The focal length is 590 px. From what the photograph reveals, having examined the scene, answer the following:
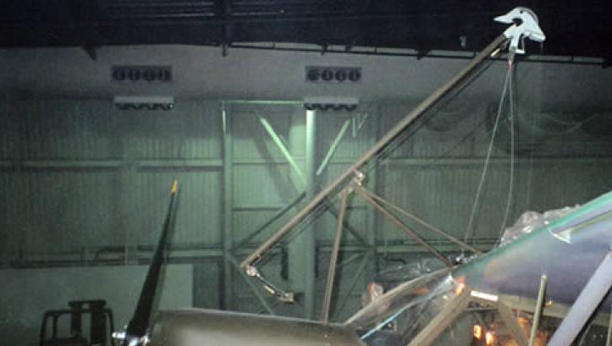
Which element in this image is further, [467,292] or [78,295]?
[78,295]

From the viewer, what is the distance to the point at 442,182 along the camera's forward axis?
12.3 metres

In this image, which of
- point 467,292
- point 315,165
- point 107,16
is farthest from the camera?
point 315,165

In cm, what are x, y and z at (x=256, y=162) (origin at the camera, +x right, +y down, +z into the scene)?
(-99, -20, 1191)

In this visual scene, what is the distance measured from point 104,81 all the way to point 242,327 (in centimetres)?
812

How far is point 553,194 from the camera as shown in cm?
1258

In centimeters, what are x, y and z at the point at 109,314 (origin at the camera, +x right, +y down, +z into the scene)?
(-334, 241, 1026)

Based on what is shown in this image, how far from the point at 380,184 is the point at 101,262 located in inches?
227

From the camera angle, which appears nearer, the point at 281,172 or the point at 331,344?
the point at 331,344

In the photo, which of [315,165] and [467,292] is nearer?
[467,292]

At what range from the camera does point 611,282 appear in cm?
229

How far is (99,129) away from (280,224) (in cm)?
398

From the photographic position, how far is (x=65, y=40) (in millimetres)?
8894

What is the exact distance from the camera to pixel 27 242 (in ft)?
38.5

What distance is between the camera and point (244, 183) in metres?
12.0

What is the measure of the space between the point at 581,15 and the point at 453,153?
177 inches

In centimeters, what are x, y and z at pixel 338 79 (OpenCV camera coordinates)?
(59, -170, 1085)

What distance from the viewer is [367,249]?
12318 millimetres

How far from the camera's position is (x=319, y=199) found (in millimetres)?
4647

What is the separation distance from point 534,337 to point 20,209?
434 inches

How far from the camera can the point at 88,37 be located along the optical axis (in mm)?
8566

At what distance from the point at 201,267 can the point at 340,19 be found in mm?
6123

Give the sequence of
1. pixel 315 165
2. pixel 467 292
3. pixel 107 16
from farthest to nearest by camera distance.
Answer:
pixel 315 165 → pixel 107 16 → pixel 467 292
